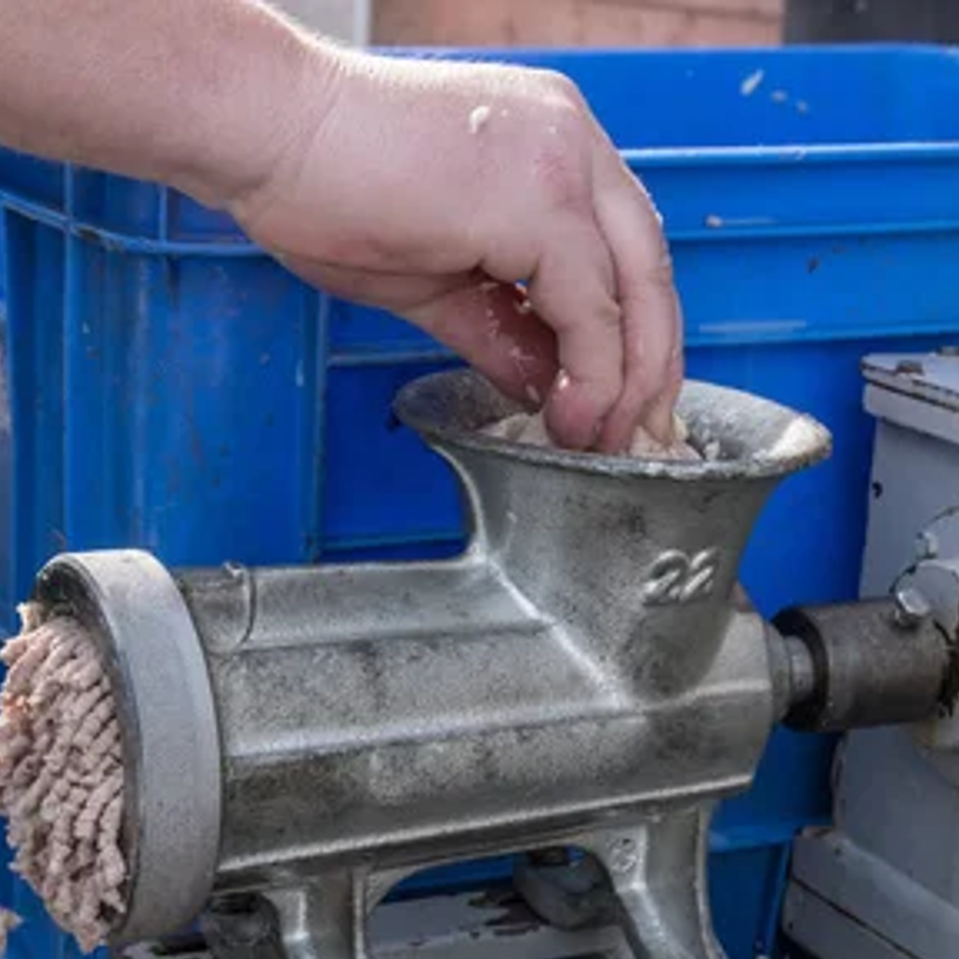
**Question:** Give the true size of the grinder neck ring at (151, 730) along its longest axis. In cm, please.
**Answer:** Estimated 11.0 cm.

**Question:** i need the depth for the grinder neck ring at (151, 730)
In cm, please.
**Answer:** Somewhere near 98.7 cm.

